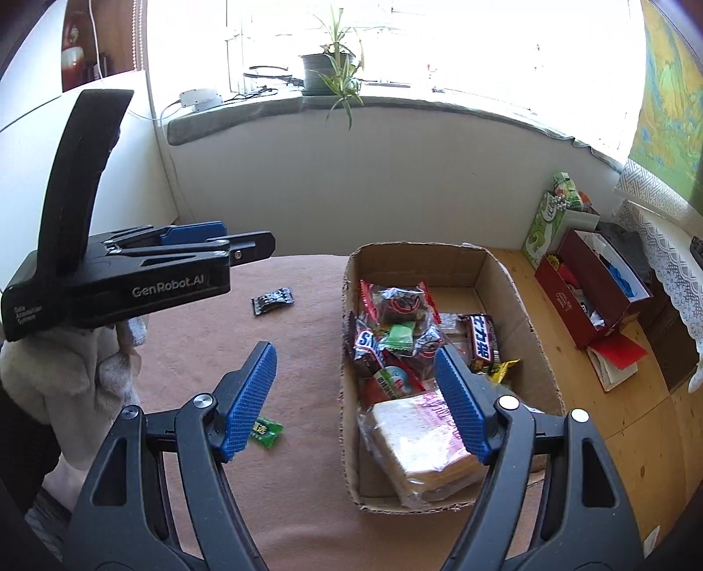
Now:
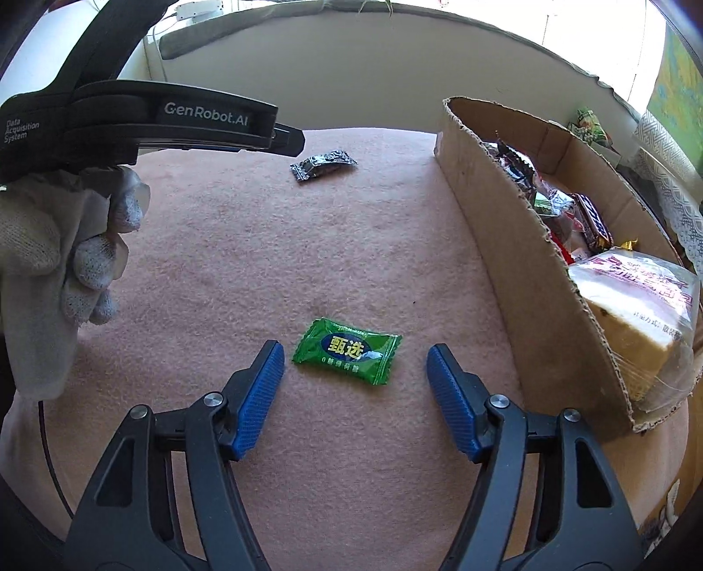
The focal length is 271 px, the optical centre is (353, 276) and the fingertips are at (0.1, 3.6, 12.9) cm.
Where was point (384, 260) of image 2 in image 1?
[291, 380]
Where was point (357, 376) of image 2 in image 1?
[261, 442]
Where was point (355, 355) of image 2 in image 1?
[261, 432]
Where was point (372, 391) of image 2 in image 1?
[268, 450]
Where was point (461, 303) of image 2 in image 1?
[330, 411]
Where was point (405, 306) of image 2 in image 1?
[295, 410]
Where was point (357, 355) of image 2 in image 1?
[262, 432]
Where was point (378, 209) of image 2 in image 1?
[297, 343]
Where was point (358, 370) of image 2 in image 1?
[261, 439]
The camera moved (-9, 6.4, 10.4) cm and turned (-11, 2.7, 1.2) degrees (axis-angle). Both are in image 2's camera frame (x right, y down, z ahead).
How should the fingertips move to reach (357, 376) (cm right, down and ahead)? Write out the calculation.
Same point in image 1: (261, 442)
Lens distortion: too large to triangulate
Depth ≈ 11.1 cm
Right of the camera ≈ 0.2 cm
Down from the camera ≈ 4.3 cm
Offset = (right, down, depth) − fingertips = (0.2, 4.3, 11.1) − (0.1, 3.6, 12.9) = (0.1, 0.7, -1.8) cm
Between the fingers? yes
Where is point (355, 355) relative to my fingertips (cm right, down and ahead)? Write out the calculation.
Same point in image 1: (261, 432)
Lens distortion: too large to triangulate
Depth ≈ 11.5 cm
Right of the camera = (x − centre x) × depth / focal length = (355 − 353) × 11.5 / 271 = 0.1 cm
Down from the camera = (y − centre y) × depth / focal length = (355 − 276) × 11.5 / 271 = 3.4 cm
Offset = (right, down, depth) − fingertips = (0.1, 3.4, 11.5) − (0.1, 3.6, 12.9) = (0.0, -0.2, -1.4) cm
Between the fingers? yes
